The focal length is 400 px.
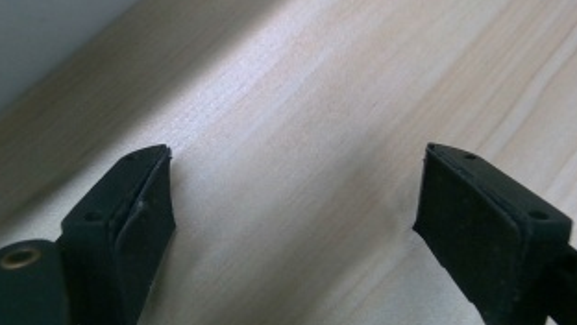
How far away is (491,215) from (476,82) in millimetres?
71

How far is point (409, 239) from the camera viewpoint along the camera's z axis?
0.385ft

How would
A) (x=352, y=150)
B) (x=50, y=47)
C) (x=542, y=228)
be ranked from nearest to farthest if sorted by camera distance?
(x=542, y=228) < (x=50, y=47) < (x=352, y=150)

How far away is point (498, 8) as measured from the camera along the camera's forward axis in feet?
0.452

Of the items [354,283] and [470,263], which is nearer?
[470,263]

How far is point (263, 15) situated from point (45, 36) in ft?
0.200

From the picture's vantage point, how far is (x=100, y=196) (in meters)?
0.069

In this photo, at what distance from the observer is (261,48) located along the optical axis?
4.70 inches

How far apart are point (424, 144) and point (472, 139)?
1.6 centimetres

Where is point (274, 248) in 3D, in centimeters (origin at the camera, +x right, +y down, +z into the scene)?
(-0.4, 2.3, 10.9)

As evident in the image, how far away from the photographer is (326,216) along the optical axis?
114mm

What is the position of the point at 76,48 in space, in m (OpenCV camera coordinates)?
(-0.059, -0.032, 0.106)

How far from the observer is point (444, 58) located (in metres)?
0.130

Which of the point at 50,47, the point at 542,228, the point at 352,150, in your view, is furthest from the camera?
the point at 352,150

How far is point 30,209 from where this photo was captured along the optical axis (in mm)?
100

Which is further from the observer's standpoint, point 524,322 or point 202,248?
point 202,248

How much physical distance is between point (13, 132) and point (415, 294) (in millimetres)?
118

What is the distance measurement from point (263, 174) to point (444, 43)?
0.240ft

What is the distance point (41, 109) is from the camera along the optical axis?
0.104 m

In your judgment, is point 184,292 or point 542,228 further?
point 184,292

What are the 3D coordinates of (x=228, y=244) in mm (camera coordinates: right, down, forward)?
(-16, 22, 107)

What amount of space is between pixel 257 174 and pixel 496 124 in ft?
0.252

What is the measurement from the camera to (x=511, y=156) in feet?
0.423
